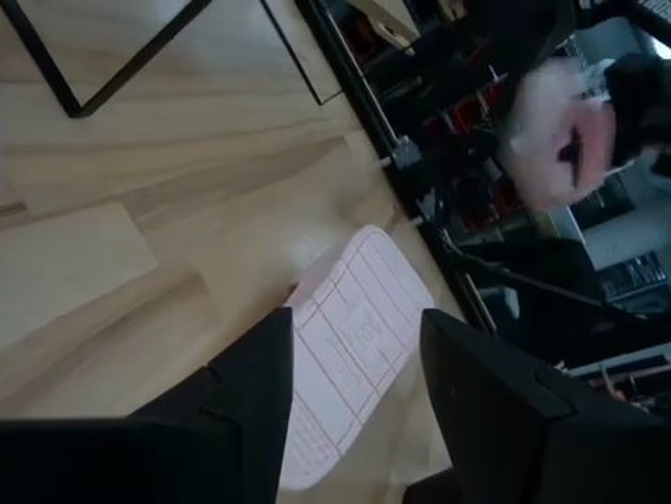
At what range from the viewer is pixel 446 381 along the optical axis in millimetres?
90

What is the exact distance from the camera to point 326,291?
290 mm

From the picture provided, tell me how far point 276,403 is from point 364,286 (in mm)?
243

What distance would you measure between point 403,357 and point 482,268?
0.495 meters

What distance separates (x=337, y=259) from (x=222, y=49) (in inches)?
9.80

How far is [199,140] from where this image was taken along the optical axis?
1.081 feet

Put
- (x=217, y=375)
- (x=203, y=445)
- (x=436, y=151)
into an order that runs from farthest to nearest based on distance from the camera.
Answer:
1. (x=436, y=151)
2. (x=217, y=375)
3. (x=203, y=445)

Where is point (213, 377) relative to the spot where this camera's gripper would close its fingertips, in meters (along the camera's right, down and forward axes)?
(-0.024, 0.000, -0.040)

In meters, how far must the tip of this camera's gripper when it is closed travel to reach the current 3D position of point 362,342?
0.190

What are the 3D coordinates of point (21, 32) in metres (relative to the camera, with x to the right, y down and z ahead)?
(-0.168, -0.117, 0.234)

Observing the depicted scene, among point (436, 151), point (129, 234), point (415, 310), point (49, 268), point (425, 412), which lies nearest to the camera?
point (49, 268)

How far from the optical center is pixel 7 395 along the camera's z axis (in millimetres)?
162

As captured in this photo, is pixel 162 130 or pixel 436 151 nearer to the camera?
pixel 162 130

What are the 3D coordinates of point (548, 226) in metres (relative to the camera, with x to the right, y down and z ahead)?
(0.963, -0.117, 2.084)

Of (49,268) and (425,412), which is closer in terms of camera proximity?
(49,268)

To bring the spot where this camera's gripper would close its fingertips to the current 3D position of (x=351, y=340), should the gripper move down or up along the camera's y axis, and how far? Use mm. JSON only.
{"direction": "down", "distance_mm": 36}

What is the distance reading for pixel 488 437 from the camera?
0.074 m

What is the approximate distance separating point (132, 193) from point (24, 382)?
0.120 metres

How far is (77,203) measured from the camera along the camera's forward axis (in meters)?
0.221

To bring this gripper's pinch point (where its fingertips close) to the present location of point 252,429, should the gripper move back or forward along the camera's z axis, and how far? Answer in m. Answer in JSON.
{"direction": "back", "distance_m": 0.044}

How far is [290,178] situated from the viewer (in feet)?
1.415

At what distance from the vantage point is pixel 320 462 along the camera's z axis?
0.790ft

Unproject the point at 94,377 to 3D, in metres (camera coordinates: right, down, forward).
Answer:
(-0.106, 0.055, 0.192)

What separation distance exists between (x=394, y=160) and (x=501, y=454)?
0.681 m

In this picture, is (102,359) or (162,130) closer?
(102,359)

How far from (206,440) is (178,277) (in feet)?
0.736

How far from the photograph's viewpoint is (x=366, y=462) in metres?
0.343
